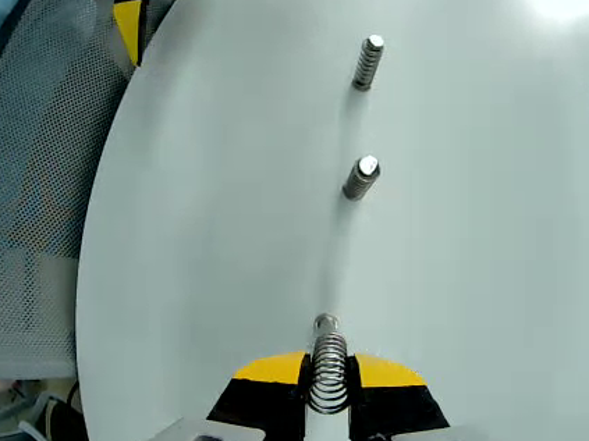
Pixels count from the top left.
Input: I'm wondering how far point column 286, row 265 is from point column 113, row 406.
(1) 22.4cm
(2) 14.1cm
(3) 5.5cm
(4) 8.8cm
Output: 1
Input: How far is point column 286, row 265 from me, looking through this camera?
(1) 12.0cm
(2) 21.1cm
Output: 2
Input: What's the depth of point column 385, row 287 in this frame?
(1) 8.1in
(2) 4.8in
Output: 1
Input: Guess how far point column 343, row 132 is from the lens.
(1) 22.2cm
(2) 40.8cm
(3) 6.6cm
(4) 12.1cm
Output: 1
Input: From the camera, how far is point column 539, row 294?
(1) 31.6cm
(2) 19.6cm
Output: 2
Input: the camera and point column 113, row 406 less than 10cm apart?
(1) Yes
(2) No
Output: 2
